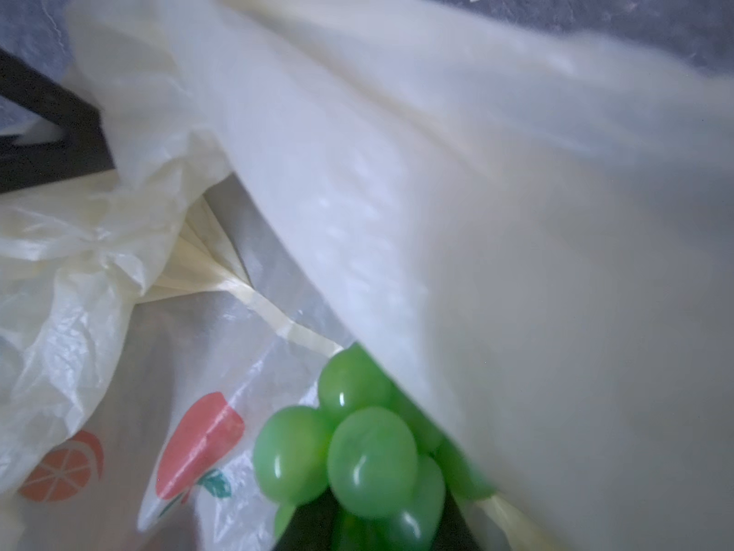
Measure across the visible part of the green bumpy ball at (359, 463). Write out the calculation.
Physical span ≈ 1.9 cm
Edge pixels: (327, 466), (417, 459)
Apparent span = √((417 - 327)² + (466 - 459)²) = 90 px
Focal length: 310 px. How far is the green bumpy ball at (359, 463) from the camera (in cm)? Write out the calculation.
Depth = focal length × physical span / apparent span = 310 × 1.9 / 90 = 6.5 cm
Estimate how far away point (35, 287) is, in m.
0.103
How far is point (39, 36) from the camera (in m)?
0.185
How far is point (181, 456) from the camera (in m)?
0.145
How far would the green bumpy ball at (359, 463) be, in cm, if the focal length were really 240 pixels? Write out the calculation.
Depth = focal length × physical span / apparent span = 240 × 1.9 / 90 = 5.1 cm
